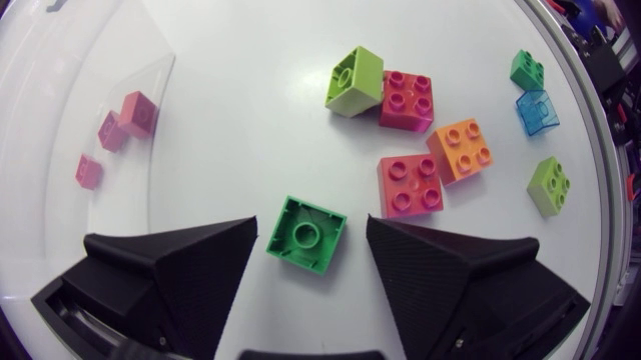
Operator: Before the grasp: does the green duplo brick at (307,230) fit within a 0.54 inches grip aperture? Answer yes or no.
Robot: No
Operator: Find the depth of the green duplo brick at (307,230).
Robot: 4.4 inches
